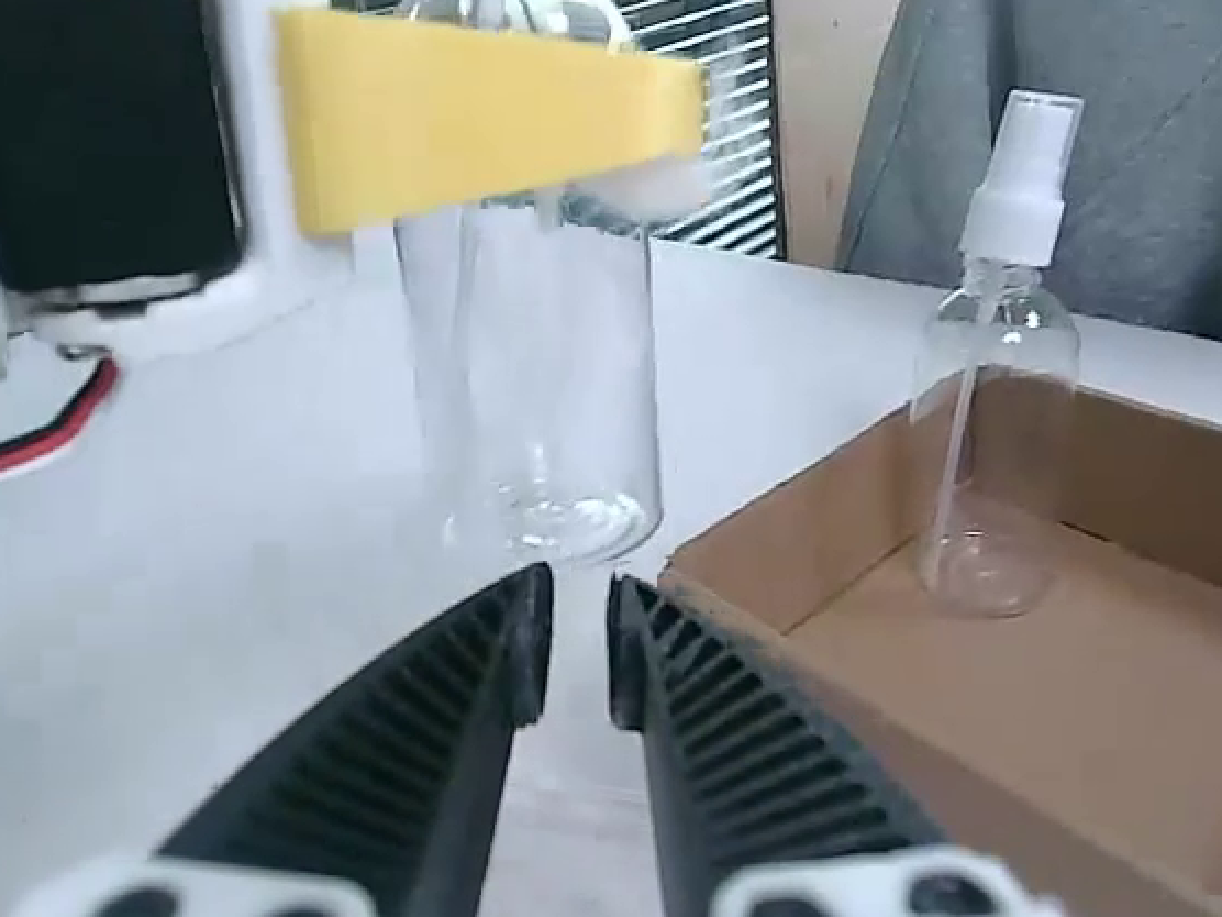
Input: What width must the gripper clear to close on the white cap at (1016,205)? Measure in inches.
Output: 0.8
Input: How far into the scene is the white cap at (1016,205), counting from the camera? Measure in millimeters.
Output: 268
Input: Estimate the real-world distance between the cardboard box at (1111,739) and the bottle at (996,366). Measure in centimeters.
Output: 11.0
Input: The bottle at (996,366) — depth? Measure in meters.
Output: 0.290
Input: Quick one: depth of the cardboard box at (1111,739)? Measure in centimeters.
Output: 28.1
